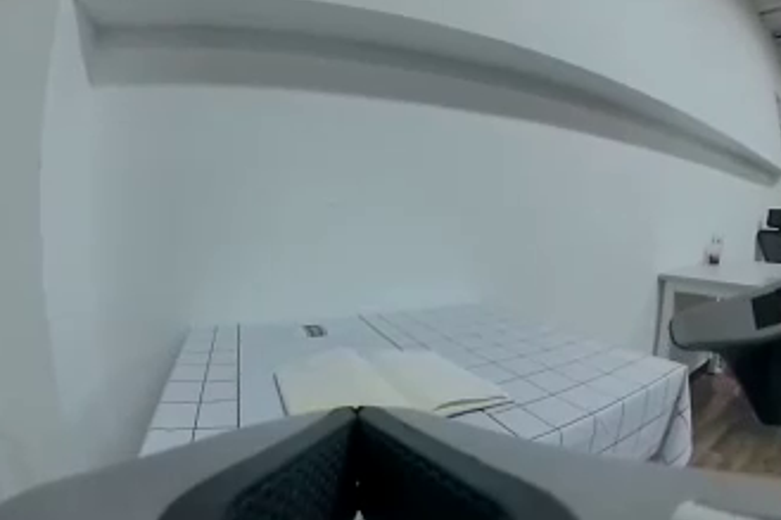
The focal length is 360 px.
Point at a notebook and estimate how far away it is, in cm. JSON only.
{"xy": [426, 381], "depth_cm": 48.5}
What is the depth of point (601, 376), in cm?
47.8
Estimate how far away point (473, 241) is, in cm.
100.8
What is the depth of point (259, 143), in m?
0.801
